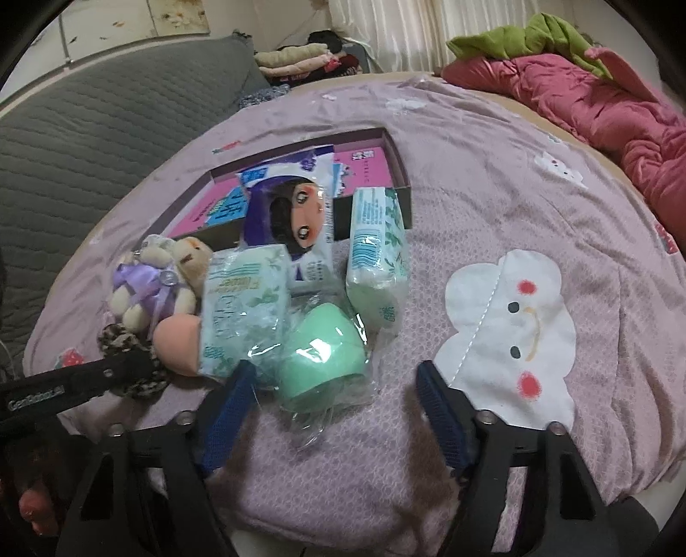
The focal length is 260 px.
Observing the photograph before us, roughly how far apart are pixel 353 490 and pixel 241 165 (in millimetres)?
454

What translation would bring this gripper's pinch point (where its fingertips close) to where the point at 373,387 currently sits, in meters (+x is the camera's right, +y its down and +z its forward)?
(0.017, 0.012, 0.000)

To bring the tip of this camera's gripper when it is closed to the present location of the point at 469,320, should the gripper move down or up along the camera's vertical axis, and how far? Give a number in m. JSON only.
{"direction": "up", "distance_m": 0.020}

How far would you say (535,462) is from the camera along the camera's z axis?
53 mm

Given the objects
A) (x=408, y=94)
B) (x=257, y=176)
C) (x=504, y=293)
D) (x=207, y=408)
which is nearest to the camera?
(x=207, y=408)

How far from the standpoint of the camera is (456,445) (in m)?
0.065

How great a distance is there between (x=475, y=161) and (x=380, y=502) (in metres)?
0.348

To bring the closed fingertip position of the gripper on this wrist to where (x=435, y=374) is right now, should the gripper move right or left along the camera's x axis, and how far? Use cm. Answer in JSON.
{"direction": "right", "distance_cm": 3.8}

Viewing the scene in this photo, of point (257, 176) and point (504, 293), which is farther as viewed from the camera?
point (257, 176)

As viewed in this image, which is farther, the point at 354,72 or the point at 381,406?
the point at 354,72

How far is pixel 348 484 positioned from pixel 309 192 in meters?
0.171

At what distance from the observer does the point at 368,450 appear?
4.33 inches

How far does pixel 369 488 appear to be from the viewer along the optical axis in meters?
0.099

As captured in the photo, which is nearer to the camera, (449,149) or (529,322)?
(529,322)

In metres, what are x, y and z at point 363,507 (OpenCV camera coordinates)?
(0.012, 0.103, 0.096)

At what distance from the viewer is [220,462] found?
0.218ft

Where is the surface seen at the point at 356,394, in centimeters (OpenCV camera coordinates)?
(0.8, 4.8, 12.0)

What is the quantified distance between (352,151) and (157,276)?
31.8 cm

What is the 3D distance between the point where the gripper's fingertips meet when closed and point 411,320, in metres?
0.055

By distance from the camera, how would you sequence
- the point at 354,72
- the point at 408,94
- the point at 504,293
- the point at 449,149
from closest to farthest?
the point at 504,293, the point at 449,149, the point at 408,94, the point at 354,72

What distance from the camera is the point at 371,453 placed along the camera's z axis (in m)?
0.109

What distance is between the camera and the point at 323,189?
16.4 cm

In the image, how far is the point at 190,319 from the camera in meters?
0.146

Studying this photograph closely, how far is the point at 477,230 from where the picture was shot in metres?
0.193

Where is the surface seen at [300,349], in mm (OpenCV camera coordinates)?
(-17, 24, 114)

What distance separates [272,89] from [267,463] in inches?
70.27

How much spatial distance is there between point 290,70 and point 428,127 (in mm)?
1679
